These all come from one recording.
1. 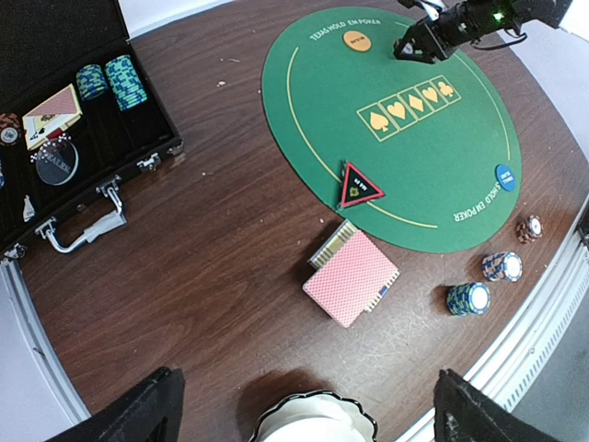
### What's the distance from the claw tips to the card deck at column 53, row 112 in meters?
roughly 0.450 m

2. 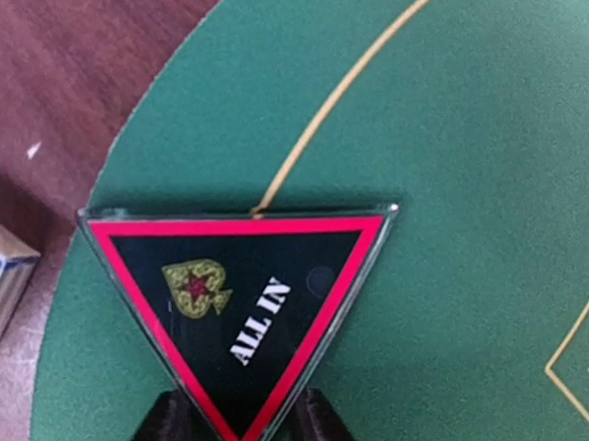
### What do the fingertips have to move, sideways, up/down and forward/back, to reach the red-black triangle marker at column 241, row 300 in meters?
left 0.000 m, up 0.028 m, forward 0.007 m

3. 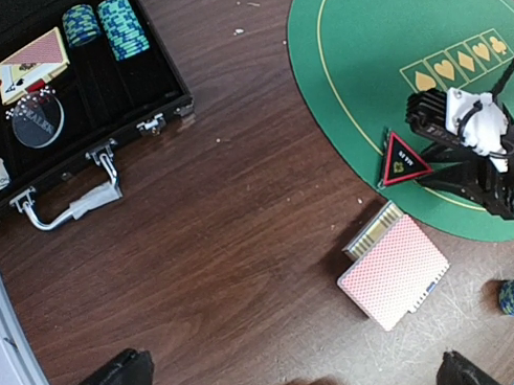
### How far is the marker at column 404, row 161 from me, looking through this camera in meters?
roughly 0.350 m

